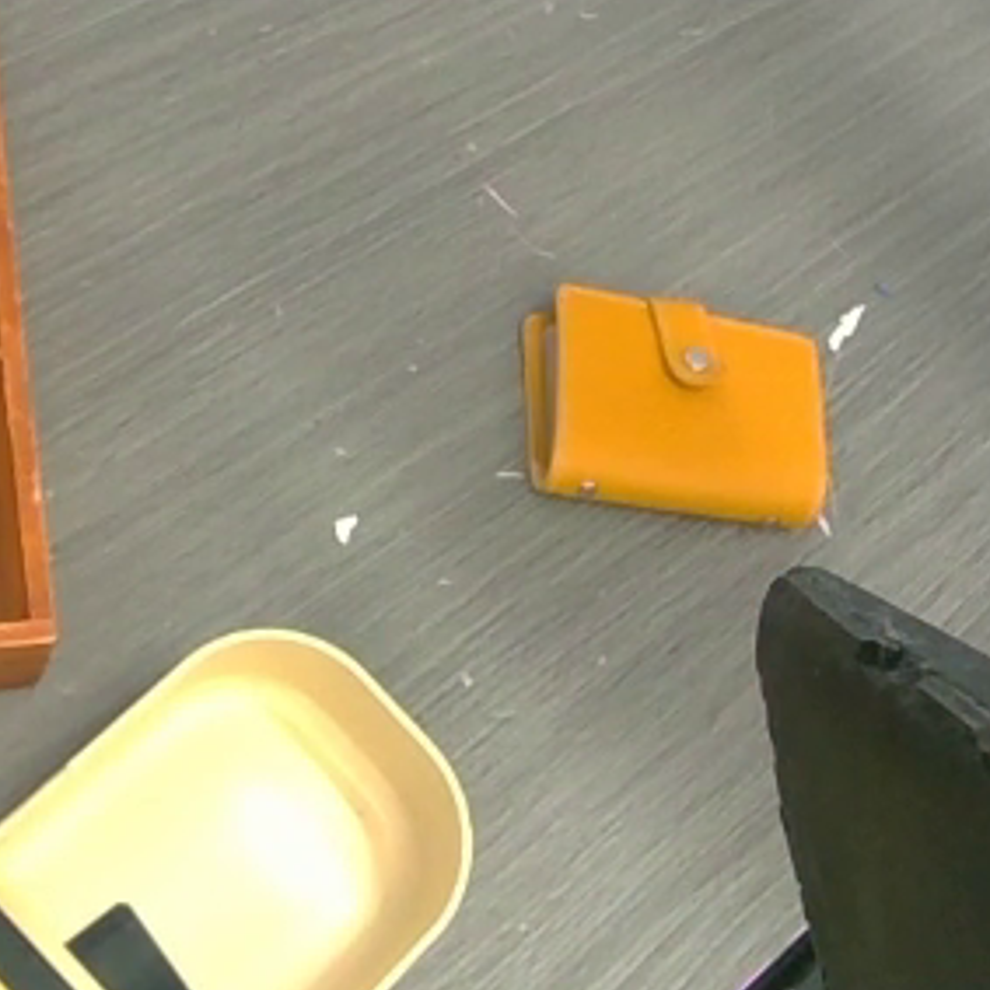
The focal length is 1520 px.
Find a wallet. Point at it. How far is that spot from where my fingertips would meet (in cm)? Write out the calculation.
Where the fingertips would meet: at (302, 587), depth ≈ 14.9 cm
Wallet: at (673, 393), depth ≈ 53.8 cm
Ahead = object depth - fingertip depth = 53.8 - 14.9 = 38.9 cm
Right of the fingertips ≈ 12.5 cm
Down from the fingertips ≈ -2.2 cm
Total distance = sqrt(ahead^2 + right^2 + down^2) = sqrt(38.9^2 + 12.5^2 + (-2.2)^2) = 40.9 cm
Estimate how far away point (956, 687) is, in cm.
10.6
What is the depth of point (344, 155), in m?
0.568
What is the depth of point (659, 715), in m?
0.506
